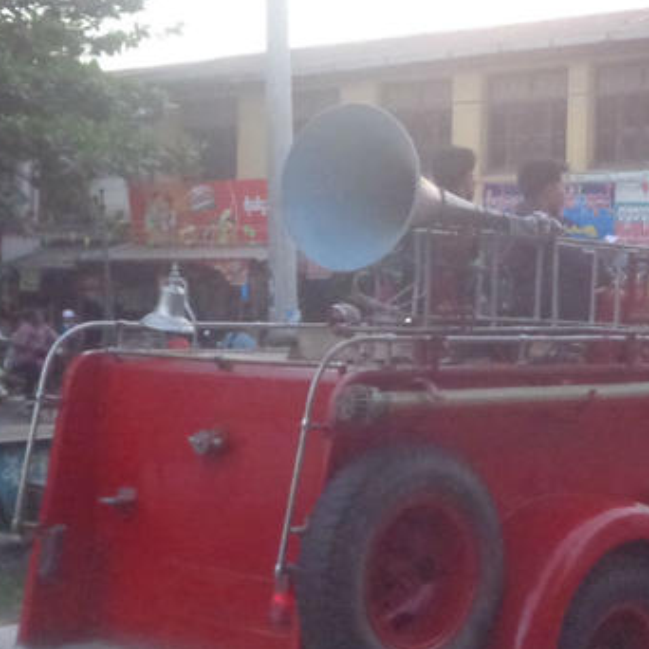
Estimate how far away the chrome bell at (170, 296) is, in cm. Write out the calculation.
Edges: (173, 264), (173, 334)
True span ≈ 31.7 cm
Apparent span = 334 - 264 = 70 px
Focal length ≈ 1560 px
Depth = focal length × true span / apparent span = 1560 × 31.7 / 70 = 706.5 cm
